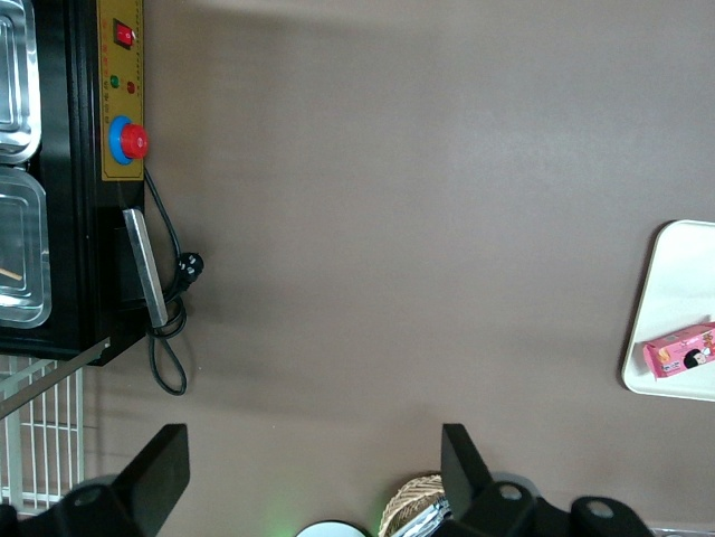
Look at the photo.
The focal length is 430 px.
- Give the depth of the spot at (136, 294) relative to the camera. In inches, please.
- Estimated at 20.9 inches.
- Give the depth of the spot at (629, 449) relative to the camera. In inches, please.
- Estimated at 26.0 inches.
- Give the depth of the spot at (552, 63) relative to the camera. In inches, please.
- Estimated at 21.4 inches.
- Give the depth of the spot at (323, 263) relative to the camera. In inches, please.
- Estimated at 24.0 inches.
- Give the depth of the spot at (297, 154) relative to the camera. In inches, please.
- Estimated at 22.7 inches.
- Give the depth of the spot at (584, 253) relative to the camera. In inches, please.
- Estimated at 23.5 inches.
